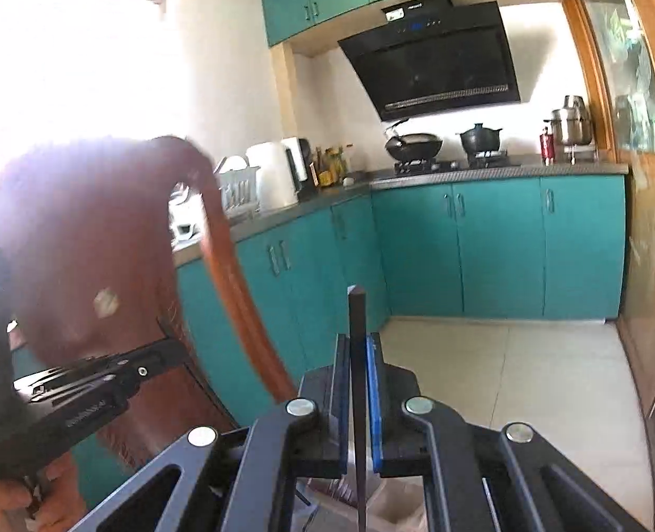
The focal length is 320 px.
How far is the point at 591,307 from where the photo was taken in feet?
3.830

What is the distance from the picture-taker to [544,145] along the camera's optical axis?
1.394m

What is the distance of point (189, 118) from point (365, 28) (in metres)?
1.195

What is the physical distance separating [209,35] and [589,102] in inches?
82.98

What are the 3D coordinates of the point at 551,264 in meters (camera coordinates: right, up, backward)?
(1.023, 0.005, -1.229)

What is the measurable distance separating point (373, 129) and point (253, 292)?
1.458 meters

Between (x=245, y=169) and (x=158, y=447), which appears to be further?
(x=245, y=169)

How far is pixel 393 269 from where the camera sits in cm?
169.4

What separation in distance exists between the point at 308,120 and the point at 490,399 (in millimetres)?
1867

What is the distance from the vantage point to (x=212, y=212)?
42.8 cm

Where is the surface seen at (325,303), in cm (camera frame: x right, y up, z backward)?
(-1.0, -15.0, -129.7)

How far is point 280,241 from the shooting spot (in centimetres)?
109.4

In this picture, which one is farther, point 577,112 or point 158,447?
point 577,112

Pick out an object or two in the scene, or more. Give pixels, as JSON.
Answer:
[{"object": "chopstick", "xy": [359, 420]}, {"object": "white basket", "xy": [396, 525]}]

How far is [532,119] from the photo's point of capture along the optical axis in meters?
1.426

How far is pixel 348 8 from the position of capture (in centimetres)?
133.5

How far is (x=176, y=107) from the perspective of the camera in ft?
4.111
